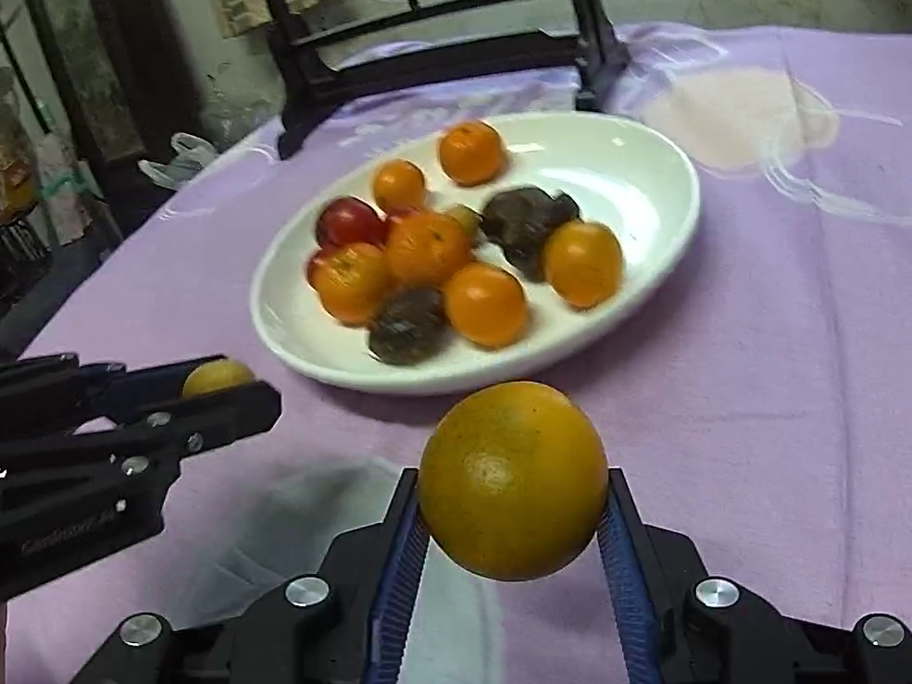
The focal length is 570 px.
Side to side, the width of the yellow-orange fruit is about 0.036 meters.
